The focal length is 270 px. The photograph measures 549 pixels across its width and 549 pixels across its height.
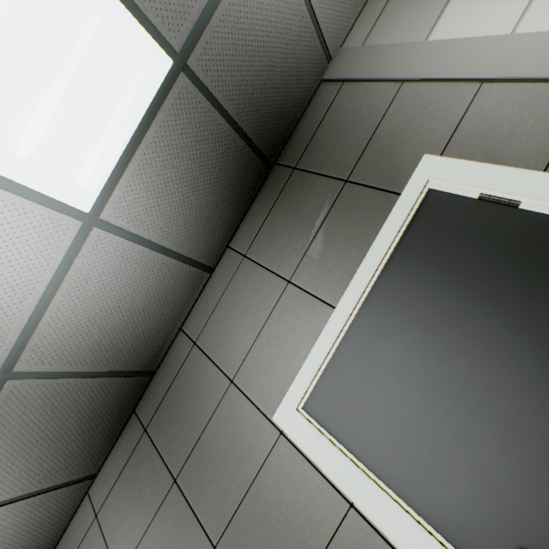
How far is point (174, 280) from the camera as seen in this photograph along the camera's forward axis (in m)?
2.08

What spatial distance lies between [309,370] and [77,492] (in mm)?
2300

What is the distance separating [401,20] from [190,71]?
1.71 m

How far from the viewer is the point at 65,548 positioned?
232 cm

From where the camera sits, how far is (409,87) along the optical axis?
6.19ft

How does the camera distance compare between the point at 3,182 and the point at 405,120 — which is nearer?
the point at 3,182

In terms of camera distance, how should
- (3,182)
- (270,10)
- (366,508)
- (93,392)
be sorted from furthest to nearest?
(93,392), (270,10), (366,508), (3,182)

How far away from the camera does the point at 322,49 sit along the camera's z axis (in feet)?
7.20

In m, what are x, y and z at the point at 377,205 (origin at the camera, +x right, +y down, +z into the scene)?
(0.66, -0.44, 1.76)

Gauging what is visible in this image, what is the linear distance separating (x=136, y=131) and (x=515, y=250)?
6.70 ft

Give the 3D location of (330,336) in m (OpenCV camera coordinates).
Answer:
(0.34, 0.37, 1.65)

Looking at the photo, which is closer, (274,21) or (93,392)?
(274,21)

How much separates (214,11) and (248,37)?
253 millimetres

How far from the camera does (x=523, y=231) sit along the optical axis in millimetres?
1323

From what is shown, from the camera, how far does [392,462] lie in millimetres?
1329

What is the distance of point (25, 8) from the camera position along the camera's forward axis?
1.07 meters

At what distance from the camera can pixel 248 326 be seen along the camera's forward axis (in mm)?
2008

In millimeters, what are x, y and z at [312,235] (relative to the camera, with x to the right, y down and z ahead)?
(271, -277, 1946)

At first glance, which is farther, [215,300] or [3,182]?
[215,300]

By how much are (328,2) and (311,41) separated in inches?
11.2

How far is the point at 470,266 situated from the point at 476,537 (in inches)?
45.6

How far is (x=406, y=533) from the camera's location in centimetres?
122

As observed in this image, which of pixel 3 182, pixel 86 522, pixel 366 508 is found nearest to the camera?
pixel 3 182
